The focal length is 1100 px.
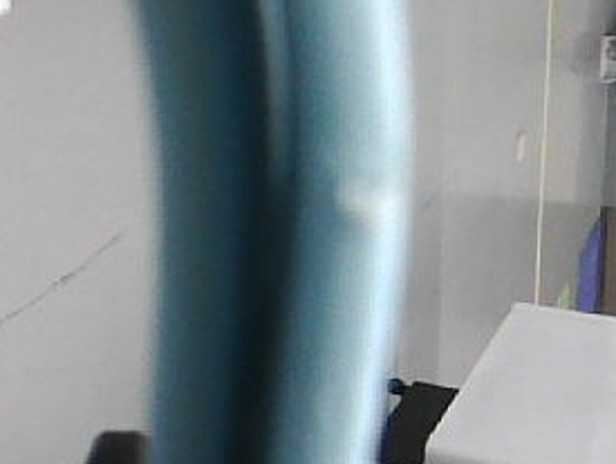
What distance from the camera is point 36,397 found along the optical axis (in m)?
1.67

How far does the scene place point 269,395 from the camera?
6.1 cm

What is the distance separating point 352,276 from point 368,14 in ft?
0.04

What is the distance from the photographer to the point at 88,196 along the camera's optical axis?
1728 millimetres

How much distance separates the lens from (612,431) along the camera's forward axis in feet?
8.73

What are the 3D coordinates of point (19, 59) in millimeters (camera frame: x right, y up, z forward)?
(-408, 245, 1530)

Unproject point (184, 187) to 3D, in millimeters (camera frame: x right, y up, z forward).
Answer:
(-7, 2, 60)

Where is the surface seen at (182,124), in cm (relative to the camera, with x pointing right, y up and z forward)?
(-0.7, 0.6, 6.0)

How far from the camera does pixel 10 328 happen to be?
62.39 inches

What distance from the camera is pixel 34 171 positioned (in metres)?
1.59

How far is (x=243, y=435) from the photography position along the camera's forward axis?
8.0 centimetres

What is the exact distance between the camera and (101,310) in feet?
5.92

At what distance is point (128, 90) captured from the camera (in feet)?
5.97
